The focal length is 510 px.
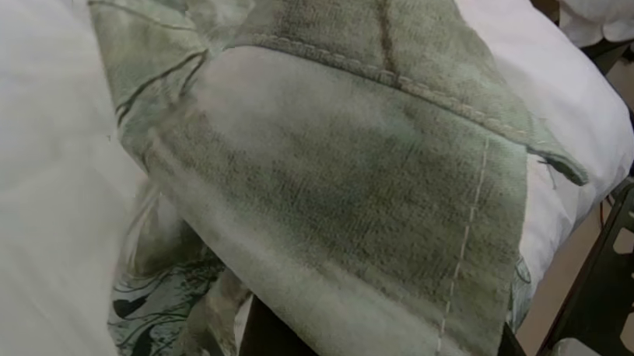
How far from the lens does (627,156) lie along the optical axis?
22.53 inches

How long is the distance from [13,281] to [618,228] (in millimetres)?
529

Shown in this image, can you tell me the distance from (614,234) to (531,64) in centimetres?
18.7

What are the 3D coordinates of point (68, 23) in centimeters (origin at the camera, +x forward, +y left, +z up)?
(35.2, 17.9, 11.2)

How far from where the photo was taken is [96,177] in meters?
0.33

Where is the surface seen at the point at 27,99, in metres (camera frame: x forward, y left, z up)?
(0.326, 0.193, 0.052)

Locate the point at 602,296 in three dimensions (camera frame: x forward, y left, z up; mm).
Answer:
(477, -263, -109)

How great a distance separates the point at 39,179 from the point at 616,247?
1.680 ft

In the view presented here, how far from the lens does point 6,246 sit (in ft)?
0.98

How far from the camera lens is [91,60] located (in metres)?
0.35

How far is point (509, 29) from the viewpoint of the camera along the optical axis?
511mm

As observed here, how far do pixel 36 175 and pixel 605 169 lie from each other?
52.6cm

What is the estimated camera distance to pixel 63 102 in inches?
13.15

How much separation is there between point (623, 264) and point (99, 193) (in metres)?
0.47

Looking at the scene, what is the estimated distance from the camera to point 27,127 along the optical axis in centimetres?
32.1

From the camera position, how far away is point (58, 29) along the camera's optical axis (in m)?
0.35

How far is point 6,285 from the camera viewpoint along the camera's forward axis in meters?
0.29

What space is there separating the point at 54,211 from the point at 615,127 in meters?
0.55
